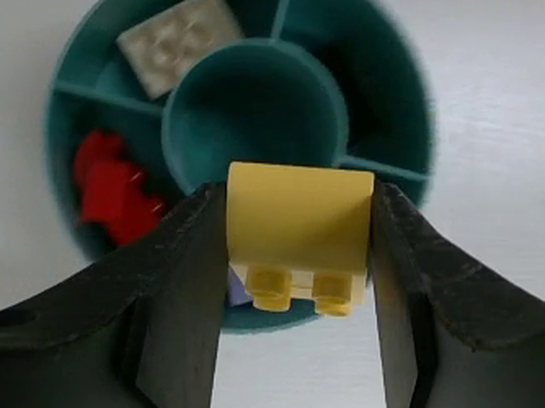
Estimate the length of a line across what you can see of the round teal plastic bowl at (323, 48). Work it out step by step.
Actual size ~ 14.4 cm
Edges: (46, 120), (414, 57)
Size in the image = sqrt((414 - 46)**2 + (120 - 57)**2) = 373 px
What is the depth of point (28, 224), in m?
0.311
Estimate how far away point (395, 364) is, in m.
0.092
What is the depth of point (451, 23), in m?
0.365
